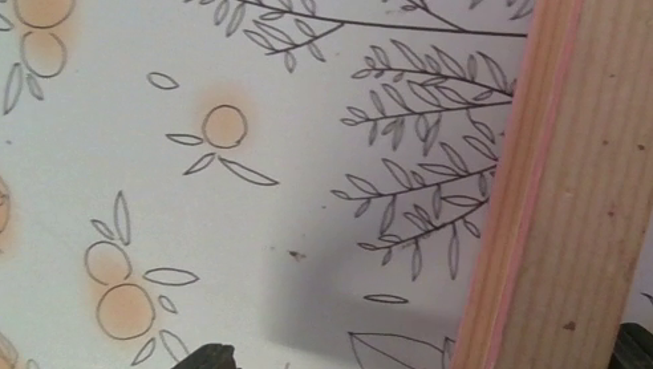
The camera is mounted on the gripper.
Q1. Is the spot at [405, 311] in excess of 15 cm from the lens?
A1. No

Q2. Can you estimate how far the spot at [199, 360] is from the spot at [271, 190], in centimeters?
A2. Roughly 3.2 cm

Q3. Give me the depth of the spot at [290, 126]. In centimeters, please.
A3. Roughly 10.3 cm

